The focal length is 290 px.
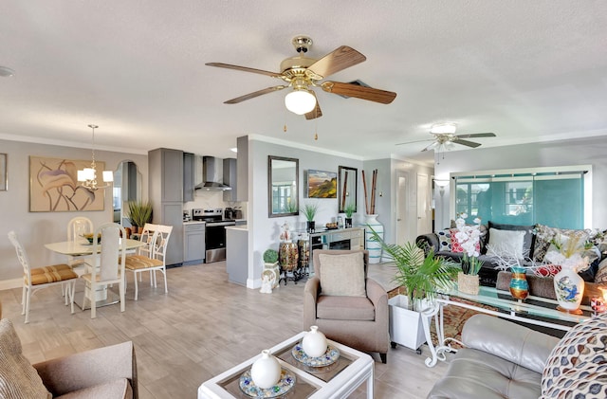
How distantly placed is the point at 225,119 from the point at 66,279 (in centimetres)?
277

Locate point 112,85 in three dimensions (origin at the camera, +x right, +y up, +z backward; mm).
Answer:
(-1735, 1033, -2623)

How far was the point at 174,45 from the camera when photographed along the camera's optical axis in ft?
6.43

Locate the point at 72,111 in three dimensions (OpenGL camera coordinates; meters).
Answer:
(-2.71, 1.03, -3.39)

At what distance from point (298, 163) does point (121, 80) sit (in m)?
3.32

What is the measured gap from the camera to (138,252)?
5004 mm

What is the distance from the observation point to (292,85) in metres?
2.05

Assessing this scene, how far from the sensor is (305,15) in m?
1.64

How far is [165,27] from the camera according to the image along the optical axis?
68.9 inches

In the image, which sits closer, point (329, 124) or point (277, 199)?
point (329, 124)

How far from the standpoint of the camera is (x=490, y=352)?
174cm

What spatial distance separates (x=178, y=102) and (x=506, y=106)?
362 cm

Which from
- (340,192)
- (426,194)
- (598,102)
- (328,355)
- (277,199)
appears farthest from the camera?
(426,194)

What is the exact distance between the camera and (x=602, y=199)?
436cm

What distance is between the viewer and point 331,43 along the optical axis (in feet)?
6.33

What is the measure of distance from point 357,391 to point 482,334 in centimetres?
96

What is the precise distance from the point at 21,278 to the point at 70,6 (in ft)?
17.0

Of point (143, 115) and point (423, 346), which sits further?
point (143, 115)

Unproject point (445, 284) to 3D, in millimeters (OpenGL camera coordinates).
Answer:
(1264, -761, -2576)

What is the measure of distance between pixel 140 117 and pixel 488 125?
4.68 meters

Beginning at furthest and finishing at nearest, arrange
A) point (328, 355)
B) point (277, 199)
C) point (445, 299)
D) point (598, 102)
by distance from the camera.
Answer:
point (277, 199) → point (598, 102) → point (445, 299) → point (328, 355)

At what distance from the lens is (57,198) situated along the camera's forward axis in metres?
5.05
